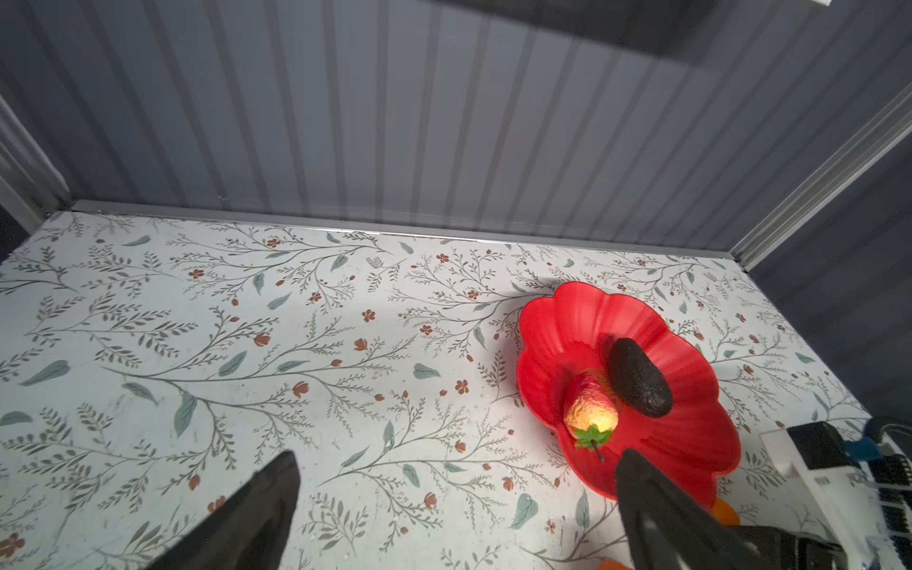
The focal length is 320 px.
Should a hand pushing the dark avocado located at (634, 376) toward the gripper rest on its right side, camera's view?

Yes

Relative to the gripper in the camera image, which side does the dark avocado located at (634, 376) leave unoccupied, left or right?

Left

